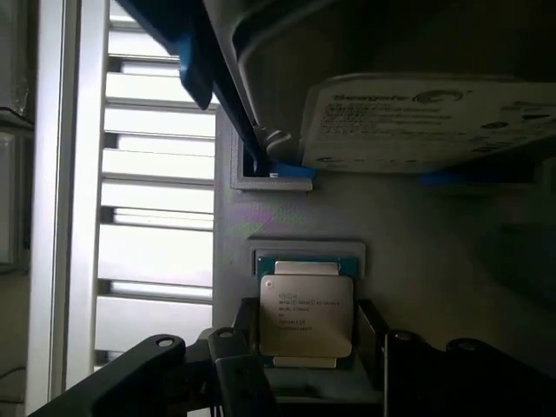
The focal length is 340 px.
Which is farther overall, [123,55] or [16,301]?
[16,301]

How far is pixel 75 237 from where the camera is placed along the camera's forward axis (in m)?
0.187

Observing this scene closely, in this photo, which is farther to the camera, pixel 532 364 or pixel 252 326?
pixel 532 364

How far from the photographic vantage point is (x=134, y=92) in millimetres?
182

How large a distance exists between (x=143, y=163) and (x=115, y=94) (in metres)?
0.040

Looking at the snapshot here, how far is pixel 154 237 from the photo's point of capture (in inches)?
7.27

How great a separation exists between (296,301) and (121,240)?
4.08 inches

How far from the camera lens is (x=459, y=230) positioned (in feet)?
0.562

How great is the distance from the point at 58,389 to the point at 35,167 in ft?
0.410

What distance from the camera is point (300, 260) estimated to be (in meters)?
0.160

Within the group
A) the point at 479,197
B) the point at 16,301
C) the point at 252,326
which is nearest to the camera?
the point at 252,326

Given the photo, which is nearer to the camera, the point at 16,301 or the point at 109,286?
the point at 109,286

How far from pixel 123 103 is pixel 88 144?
30 mm

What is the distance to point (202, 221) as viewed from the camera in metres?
0.183

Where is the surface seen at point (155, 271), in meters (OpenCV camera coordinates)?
(-0.066, 0.032, 0.185)

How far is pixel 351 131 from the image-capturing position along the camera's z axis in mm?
86

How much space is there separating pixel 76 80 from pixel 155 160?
0.205ft

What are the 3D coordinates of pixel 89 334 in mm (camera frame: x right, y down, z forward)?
(-104, 67, 187)

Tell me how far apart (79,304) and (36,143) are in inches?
3.56

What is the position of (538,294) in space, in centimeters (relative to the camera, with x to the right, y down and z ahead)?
(11.1, 3.5, 14.4)

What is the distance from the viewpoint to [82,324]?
0.615ft

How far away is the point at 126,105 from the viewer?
18.2 centimetres

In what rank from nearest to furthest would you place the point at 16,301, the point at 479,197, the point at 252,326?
the point at 252,326, the point at 479,197, the point at 16,301
